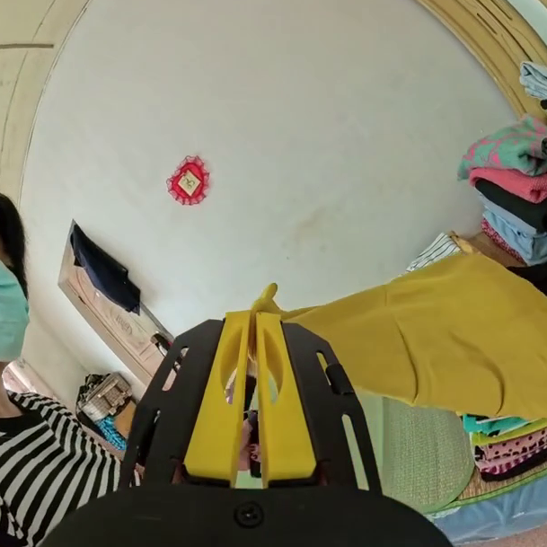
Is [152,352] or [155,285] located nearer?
[155,285]

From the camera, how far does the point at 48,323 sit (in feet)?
11.186

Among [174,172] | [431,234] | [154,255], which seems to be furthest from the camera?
[154,255]

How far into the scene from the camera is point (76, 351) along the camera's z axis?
3.509m

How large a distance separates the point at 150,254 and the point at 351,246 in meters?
1.623

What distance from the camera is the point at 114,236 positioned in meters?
2.034

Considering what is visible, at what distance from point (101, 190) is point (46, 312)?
122.72 inches

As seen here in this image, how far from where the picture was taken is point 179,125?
1479 millimetres

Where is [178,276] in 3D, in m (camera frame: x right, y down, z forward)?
(-0.811, 0.005, 2.056)

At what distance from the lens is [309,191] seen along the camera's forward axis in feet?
4.883

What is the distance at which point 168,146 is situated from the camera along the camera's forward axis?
5.141 feet

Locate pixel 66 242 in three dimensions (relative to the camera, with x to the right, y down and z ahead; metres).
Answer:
(-2.324, -0.457, 2.280)

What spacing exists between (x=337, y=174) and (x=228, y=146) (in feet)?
2.225

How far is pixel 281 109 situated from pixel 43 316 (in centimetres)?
495.6

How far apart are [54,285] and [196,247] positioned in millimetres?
2670

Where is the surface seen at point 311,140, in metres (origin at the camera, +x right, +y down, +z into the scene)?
(0.222, -0.763, 1.356)

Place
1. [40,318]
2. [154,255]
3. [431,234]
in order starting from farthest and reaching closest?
[40,318] > [154,255] > [431,234]

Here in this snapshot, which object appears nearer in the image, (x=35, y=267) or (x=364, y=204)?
(x=364, y=204)

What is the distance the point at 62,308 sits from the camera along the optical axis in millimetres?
2967

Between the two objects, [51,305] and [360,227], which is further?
[51,305]

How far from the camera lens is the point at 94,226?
2.045 metres

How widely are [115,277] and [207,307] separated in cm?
105.3

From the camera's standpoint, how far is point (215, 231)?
1.775 metres
